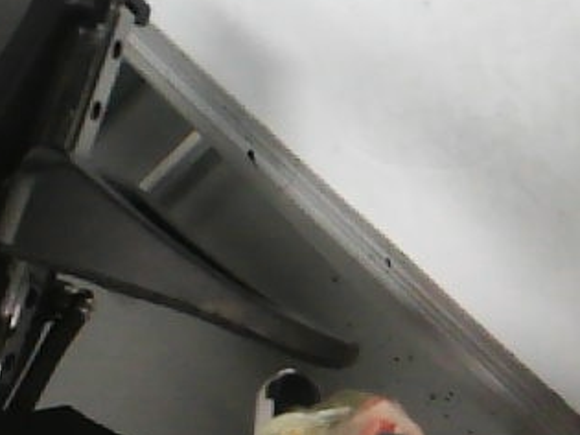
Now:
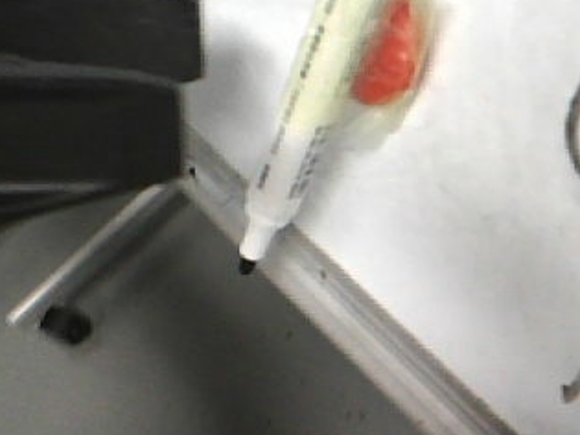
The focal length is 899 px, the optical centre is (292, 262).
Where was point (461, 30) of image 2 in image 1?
[536, 21]
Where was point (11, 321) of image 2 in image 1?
hidden
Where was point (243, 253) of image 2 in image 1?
moved
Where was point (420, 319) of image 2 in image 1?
[492, 312]
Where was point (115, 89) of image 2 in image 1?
moved
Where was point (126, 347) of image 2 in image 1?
hidden
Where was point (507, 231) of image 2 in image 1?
out of view
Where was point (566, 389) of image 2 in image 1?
out of view
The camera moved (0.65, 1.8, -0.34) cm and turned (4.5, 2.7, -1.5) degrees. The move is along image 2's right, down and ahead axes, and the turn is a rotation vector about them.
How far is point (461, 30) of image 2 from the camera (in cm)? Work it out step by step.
Same point in image 1: (536, 21)
Lens distortion: small
With the camera's turn undone = (536, 21) rotated by (-4.5, -2.7, 1.5) degrees = (492, 103)
Shift in y = 103 - 30 = 73 px
Pixels from centre = 103 - 262 = -159 px
Depth = (focal length * move down - pixels from centre * move ahead) / shift = (899 * 1.8 - (-159) * (-0.34)) / 73 = (1618.2 - 54.06) / 73 = 1564.14 / 73 = 21.4 cm
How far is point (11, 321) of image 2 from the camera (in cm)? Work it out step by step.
Same point in image 1: hidden, so can't triangulate
Depth ≈ 146.7 cm
